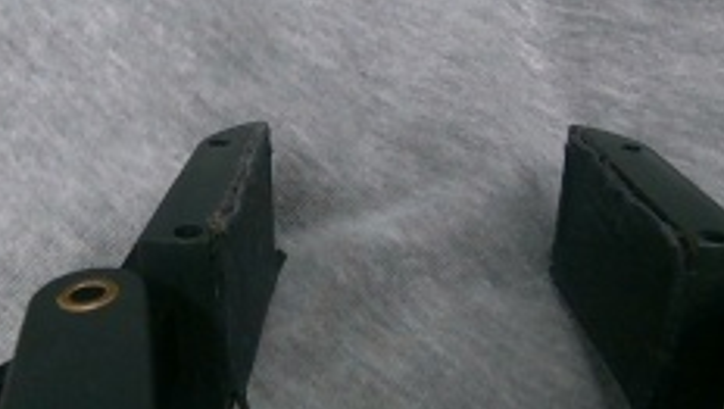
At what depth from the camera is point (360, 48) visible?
0.429ft

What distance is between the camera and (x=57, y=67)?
0.424ft

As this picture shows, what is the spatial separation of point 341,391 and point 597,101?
6.7cm

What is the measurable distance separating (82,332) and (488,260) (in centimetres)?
6.5

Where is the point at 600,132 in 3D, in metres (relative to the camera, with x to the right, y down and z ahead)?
(0.034, -0.010, 0.095)

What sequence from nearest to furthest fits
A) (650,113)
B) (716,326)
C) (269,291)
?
(716,326) → (269,291) → (650,113)

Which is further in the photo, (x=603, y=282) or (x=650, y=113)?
(x=650, y=113)

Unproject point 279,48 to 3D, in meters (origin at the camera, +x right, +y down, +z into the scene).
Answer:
(-0.016, -0.031, 0.131)

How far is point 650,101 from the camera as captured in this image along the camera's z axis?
123mm

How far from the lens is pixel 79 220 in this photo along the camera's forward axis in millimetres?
108

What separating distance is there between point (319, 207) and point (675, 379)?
0.188 feet

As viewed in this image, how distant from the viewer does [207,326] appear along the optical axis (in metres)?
0.076

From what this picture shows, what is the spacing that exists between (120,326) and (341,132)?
6.6 cm

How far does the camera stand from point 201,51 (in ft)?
0.428

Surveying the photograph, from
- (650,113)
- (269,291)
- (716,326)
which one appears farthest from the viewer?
(650,113)

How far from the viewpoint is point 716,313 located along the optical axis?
7.3cm

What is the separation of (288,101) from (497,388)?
0.205 feet

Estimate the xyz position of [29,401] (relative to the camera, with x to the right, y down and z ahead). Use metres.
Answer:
(-0.028, 0.016, 0.057)

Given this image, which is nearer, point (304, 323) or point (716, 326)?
point (716, 326)

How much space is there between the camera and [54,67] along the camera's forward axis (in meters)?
0.129

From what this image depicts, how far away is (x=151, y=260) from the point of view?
74 millimetres

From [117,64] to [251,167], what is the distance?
2.26 inches

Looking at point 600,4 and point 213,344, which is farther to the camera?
point 600,4
